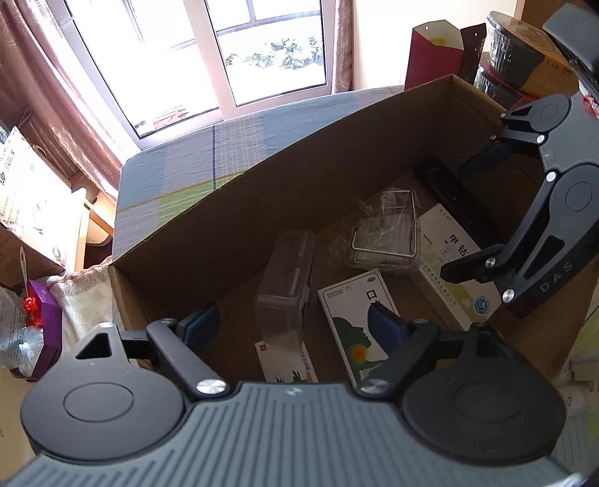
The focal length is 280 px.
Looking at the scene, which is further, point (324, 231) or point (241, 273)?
point (324, 231)

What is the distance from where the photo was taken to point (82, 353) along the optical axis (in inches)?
2.62

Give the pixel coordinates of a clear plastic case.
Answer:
(286, 284)

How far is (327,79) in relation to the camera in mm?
1453

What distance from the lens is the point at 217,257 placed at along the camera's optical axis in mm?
204

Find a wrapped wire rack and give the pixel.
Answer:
(386,232)

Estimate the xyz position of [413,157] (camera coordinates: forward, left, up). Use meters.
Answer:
(0.288, -0.137, 0.092)

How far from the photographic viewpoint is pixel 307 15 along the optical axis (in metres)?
1.133

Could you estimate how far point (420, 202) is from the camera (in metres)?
0.287

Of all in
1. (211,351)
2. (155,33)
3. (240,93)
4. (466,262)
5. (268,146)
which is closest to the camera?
(466,262)

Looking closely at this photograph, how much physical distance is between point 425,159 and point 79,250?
40.84 inches

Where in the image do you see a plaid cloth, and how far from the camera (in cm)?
(224, 150), 35.9 cm

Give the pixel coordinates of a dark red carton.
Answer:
(434, 56)

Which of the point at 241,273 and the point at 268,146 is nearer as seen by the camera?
the point at 241,273

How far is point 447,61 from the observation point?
0.232 meters

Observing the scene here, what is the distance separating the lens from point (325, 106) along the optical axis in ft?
1.260

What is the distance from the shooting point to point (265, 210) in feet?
0.662

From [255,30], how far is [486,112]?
54.69 inches

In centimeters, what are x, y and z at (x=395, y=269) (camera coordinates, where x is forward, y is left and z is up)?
(22.1, -8.5, -2.6)

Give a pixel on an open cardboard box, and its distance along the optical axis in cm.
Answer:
(299, 179), 20.0 cm

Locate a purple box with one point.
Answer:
(49, 329)

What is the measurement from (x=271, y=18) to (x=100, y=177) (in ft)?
3.779

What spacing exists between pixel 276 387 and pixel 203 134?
0.395 metres
